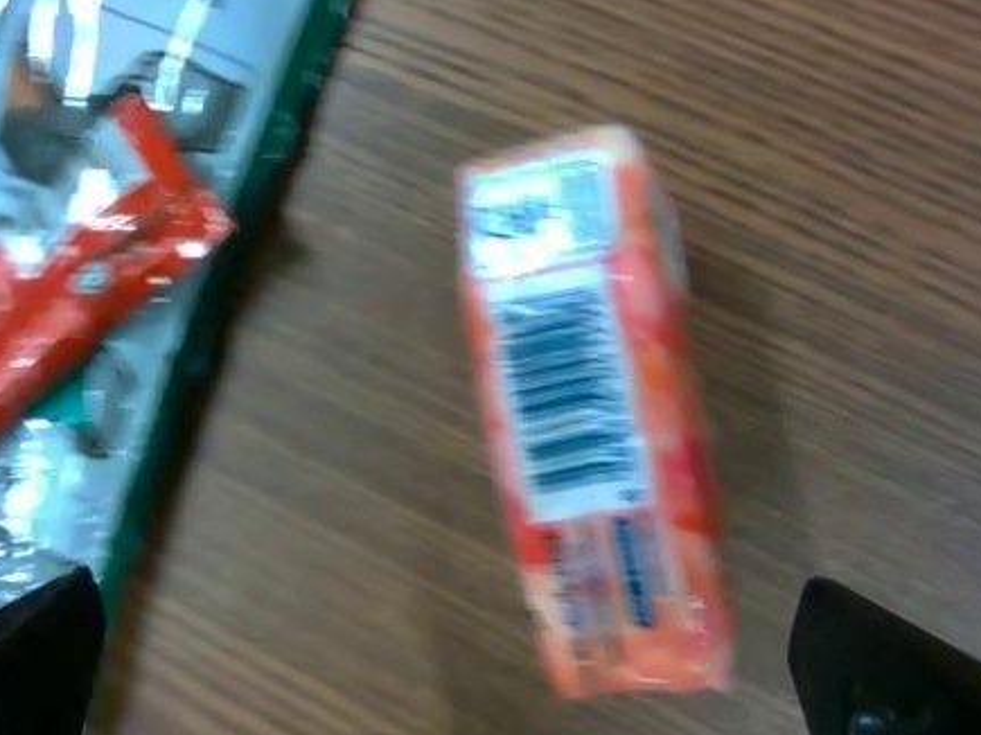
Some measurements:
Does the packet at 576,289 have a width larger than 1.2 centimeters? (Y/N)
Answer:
Y
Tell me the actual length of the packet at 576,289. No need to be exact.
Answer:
7 centimeters
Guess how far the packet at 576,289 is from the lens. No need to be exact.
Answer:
9 centimeters
